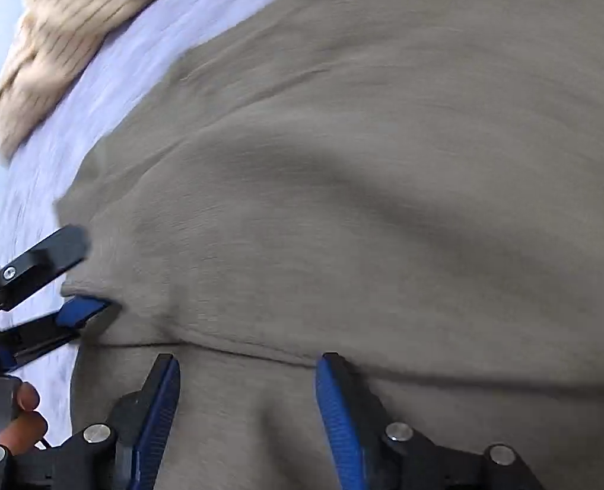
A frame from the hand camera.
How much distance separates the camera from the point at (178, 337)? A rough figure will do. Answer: 19 cm
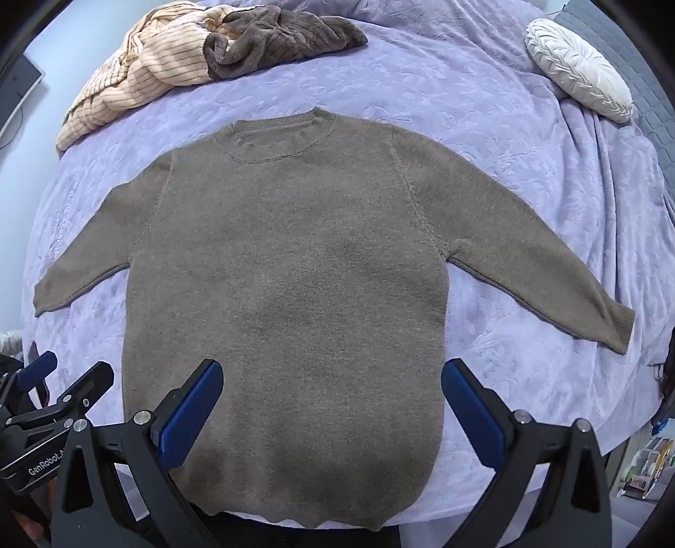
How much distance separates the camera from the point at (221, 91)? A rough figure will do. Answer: 35 cm
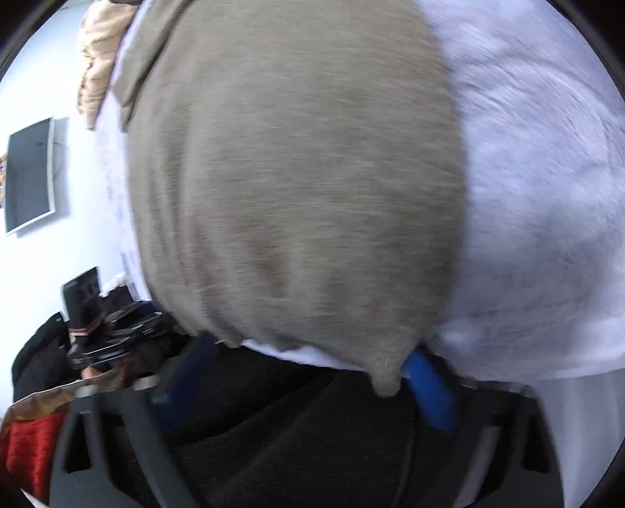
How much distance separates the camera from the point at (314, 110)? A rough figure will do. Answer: 8 cm
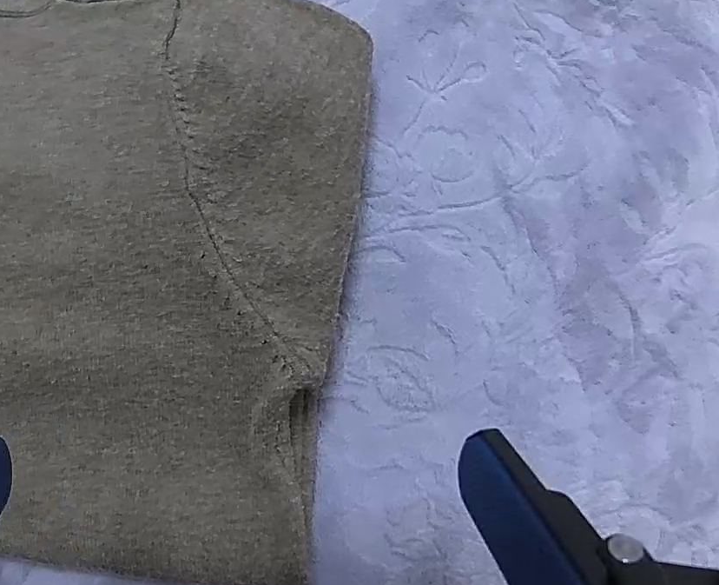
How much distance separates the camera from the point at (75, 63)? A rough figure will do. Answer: 20 cm
